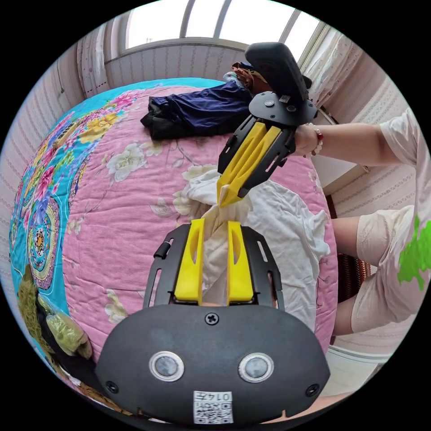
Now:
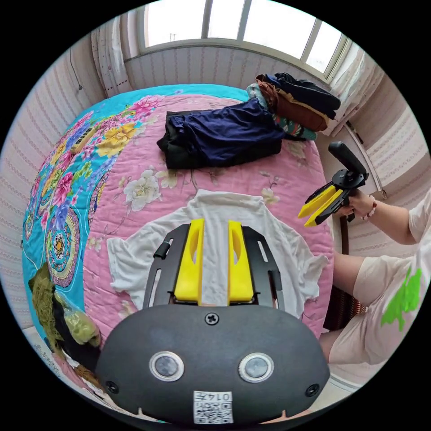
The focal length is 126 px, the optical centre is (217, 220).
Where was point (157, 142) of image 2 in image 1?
[141, 120]
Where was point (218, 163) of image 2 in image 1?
[203, 131]
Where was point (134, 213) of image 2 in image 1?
[118, 183]
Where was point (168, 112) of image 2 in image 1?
[150, 97]
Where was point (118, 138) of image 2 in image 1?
[100, 125]
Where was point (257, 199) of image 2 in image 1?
hidden
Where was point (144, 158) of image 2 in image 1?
[128, 136]
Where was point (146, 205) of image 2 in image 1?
[130, 174]
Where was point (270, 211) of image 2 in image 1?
hidden
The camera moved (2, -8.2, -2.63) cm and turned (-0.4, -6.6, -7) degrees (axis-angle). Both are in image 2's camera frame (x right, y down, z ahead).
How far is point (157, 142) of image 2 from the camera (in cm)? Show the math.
Same point in image 1: (141, 120)
Lens distortion: too large to triangulate
Estimated depth ≈ 28.3 cm
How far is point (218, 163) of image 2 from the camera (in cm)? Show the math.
Same point in image 1: (203, 131)
Lens distortion: too large to triangulate
Estimated depth ≈ 28.0 cm
